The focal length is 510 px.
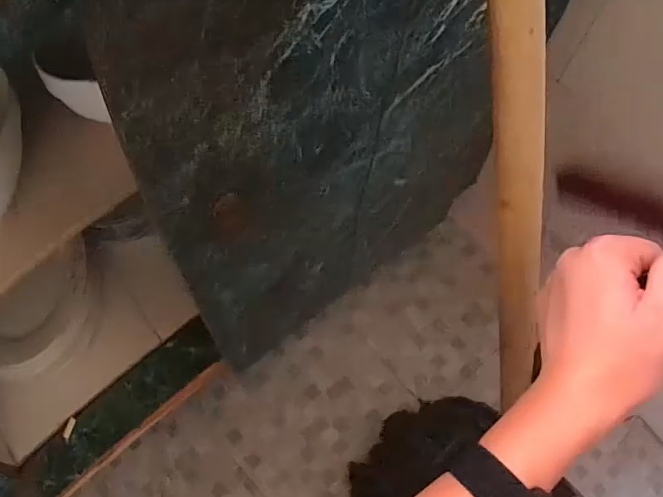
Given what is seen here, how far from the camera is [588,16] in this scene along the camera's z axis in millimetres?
499

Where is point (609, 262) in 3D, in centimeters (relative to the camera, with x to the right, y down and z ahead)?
(14.1, 0.5, 23.4)

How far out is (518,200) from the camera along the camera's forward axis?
30.2cm

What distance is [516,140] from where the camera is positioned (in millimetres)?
277

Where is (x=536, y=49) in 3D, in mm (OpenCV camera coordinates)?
(102, -108, 238)

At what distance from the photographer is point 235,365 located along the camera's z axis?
25.32 inches

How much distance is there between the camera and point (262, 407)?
0.785 m

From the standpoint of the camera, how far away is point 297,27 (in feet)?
0.930

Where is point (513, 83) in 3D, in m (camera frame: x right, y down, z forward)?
(0.094, -0.092, 0.254)

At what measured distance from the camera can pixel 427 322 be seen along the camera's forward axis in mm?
872

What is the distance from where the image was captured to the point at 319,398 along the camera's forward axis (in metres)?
0.792

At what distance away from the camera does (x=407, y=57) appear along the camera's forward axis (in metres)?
0.383
